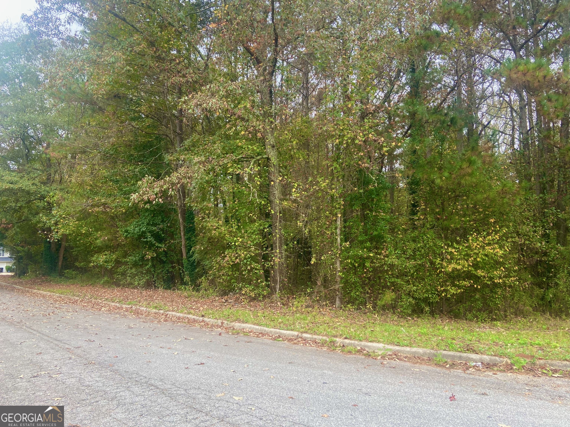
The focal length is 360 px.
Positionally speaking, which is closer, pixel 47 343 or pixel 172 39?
pixel 47 343

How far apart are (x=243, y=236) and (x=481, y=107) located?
11355mm

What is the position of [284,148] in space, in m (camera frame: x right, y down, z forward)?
(0.00, -2.48, 13.60)

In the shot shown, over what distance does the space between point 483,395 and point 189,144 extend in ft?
39.6

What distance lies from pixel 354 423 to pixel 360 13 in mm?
11102

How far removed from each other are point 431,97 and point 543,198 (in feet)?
16.7

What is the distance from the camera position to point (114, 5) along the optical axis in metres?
13.4

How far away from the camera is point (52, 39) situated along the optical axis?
607 inches

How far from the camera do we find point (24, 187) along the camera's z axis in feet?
67.1

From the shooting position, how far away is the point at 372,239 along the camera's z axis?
477 inches

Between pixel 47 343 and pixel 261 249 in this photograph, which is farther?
pixel 261 249

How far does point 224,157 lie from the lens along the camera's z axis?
40.3ft

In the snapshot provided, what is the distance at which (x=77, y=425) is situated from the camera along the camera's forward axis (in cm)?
381

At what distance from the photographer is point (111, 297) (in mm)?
14836

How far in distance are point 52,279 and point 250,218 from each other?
788 inches

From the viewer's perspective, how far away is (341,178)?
1191 centimetres

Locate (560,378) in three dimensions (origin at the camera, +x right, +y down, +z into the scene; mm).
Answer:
(4259, 2546, 5535)

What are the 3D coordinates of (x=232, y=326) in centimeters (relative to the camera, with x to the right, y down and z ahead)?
(-136, 294, 930)

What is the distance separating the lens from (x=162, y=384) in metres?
5.03

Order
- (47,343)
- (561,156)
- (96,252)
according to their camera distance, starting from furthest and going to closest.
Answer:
(96,252) > (561,156) > (47,343)

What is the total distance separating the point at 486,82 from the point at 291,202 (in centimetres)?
887

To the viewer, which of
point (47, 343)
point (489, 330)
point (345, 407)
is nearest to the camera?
point (345, 407)

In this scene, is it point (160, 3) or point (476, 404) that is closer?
point (476, 404)
